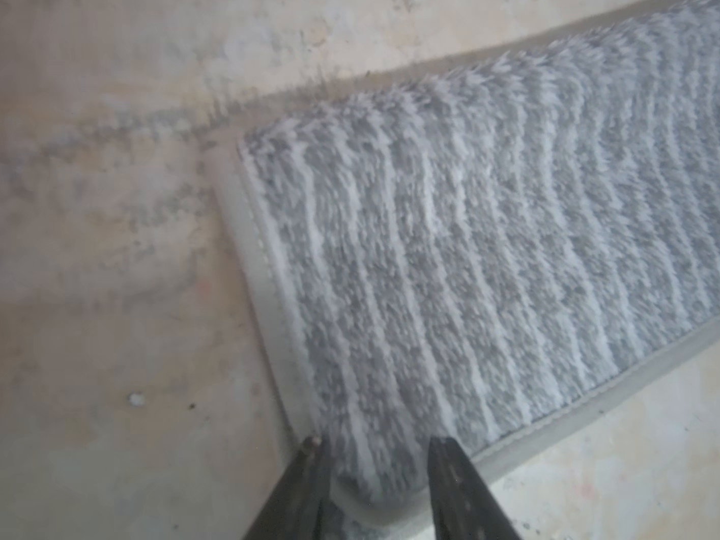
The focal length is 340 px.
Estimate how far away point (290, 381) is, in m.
0.098
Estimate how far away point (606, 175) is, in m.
0.125
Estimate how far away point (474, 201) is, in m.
0.112
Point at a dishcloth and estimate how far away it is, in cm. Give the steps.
Position in the image: (530, 246)
Opposite edges: (514, 57), (622, 401)
Span in the image = √((622 − 514)² + (401 − 57)²) = 361 px
True span ≈ 12.1 cm
Distance from the camera = focal length × true span ÷ span in the image = 340 × 12.1 ÷ 361 = 11.4 cm
